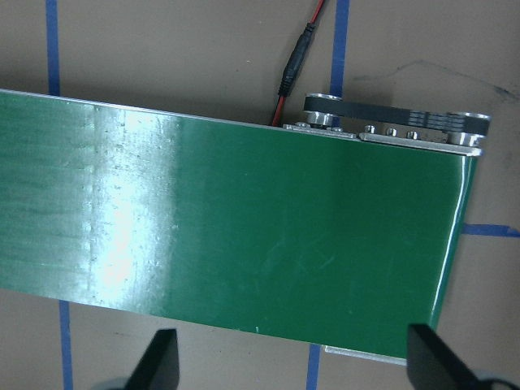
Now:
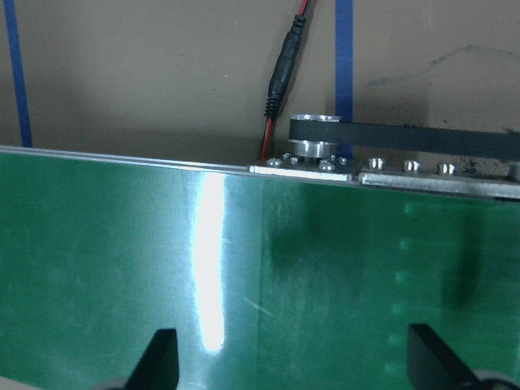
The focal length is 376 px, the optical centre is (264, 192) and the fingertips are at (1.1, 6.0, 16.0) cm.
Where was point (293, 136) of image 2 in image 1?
[308, 108]
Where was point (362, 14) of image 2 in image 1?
[353, 29]
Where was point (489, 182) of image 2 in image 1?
[437, 142]
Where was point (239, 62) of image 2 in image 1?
[260, 51]
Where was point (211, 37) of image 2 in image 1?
[239, 30]
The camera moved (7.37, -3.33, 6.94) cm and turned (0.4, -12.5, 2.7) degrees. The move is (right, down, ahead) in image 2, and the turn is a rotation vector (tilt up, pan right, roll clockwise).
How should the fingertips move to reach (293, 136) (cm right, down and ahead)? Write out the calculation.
Match in image 1: (308, 108)
Lens distortion: small
Without the rotation = (308, 108) rotated by (-0.4, 12.5, -2.7) degrees = (390, 103)
Disparity in x = 390 - 293 = 97 px
Pixels from centre = 390 - 264 = 126 px
Depth = (focal length * move right - pixels from centre * move ahead) / disparity = (376 * 7.37 - 126 * 6.94) / 97 = (2771.12 - 874.44) / 97 = 1896.68 / 97 = 19.6 cm
Right of the camera = (x - centre x) * depth / focal length = (293 - 264) * 19.6 / 376 = 1.5 cm
Down from the camera = (y - centre y) * depth / focal length = (136 - 192) * 19.6 / 376 = -2.9 cm
Offset = (right, down, depth) - fingertips = (1.5, -2.9, 19.6) - (1.1, 6.0, 16.0) = (0.4, -8.9, 3.6) cm
Would closing now pinch that exact spot? no
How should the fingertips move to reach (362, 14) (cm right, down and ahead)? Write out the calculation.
Match in image 1: (353, 29)
Lens distortion: small
Without the rotation = (353, 29) rotated by (-0.4, 12.5, -2.7) degrees = (437, 13)
Disparity in x = 437 - 362 = 75 px
Pixels from centre = 437 - 264 = 173 px
Depth = (focal length * move right - pixels from centre * move ahead) / disparity = (376 * 7.37 - 173 * 6.94) / 75 = (2771.12 - 1200.62) / 75 = 1570.5 / 75 = 20.9 cm
Right of the camera = (x - centre x) * depth / focal length = (362 - 264) * 20.9 / 376 = 5.4 cm
Down from the camera = (y - centre y) * depth / focal length = (14 - 192) * 20.9 / 376 = -9.9 cm
Offset = (right, down, depth) - fingertips = (5.4, -9.9, 20.9) - (1.1, 6.0, 16.0) = (4.3, -15.9, 4.9) cm
Would closing now pinch that exact spot? no
